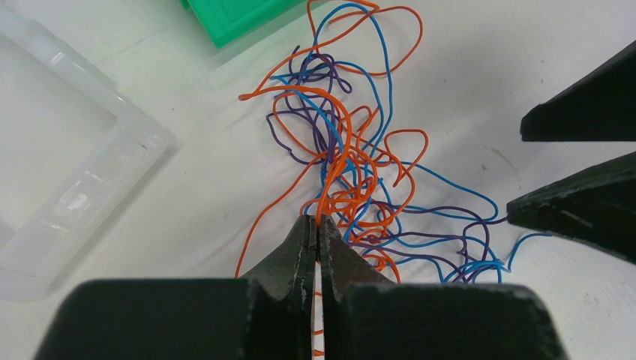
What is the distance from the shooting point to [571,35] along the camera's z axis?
249 mm

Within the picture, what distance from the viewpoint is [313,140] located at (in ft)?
0.74

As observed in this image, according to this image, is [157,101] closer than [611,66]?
No

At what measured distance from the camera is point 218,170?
0.22 m

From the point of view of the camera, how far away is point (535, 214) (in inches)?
5.71

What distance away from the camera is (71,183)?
16.8 centimetres

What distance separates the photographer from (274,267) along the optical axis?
8.8cm

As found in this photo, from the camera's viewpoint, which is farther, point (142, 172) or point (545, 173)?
point (545, 173)

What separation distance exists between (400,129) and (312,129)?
0.06m

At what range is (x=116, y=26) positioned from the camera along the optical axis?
230 millimetres

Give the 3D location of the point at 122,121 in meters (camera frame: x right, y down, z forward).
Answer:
(-0.102, -0.035, 0.171)

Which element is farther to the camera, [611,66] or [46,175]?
[46,175]

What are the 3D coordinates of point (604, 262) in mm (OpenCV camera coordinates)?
(200, 51, 224)

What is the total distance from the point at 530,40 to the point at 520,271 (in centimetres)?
17.4

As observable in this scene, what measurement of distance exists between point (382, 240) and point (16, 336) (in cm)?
22.9

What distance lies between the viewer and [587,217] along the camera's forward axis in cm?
13.1

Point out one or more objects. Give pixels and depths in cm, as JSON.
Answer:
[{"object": "white bin", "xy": [67, 187], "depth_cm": 16.8}]

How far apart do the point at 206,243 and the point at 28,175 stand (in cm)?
12.4
